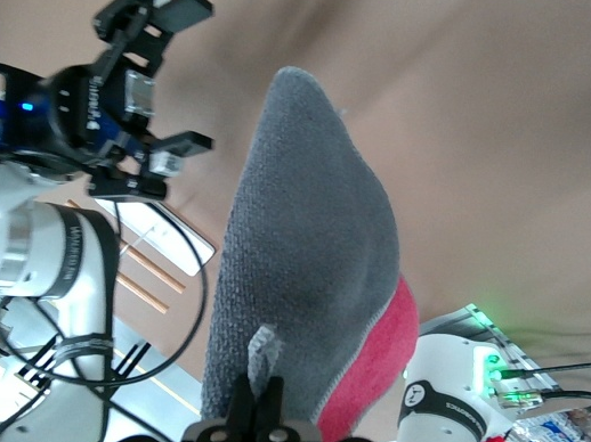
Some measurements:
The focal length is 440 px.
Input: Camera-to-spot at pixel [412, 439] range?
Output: The depth is 24.5 inches.
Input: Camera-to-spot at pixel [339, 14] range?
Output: The depth is 19.8 inches.
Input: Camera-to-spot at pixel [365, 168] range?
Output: The depth is 8.5 inches.
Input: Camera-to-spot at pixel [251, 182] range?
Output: The depth is 7.2 inches.
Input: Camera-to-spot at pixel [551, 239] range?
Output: The depth is 22.3 inches.
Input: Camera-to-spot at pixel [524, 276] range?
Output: The depth is 24.1 inches.
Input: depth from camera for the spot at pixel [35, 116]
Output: 12.7 inches.
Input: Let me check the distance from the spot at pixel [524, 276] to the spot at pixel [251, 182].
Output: ~21.8 inches
